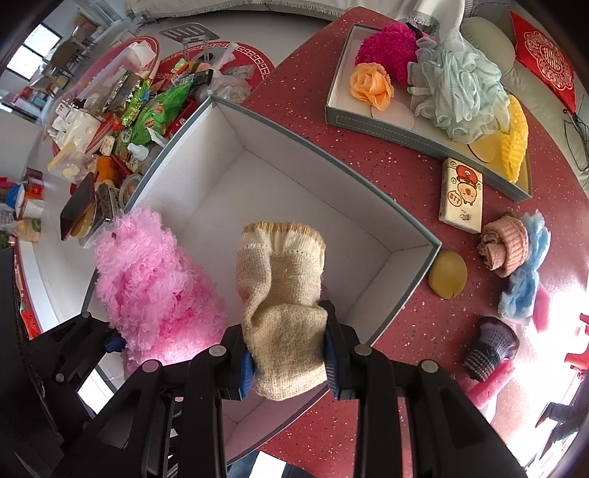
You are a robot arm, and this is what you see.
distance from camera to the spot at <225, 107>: 15 cm.
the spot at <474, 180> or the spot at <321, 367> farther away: The spot at <474, 180>.
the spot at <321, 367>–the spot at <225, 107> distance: 19 cm.
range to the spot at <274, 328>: 9 cm.
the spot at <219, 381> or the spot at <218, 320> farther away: The spot at <218, 320>.
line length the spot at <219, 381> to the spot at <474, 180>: 29 cm.
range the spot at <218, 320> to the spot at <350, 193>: 12 cm.
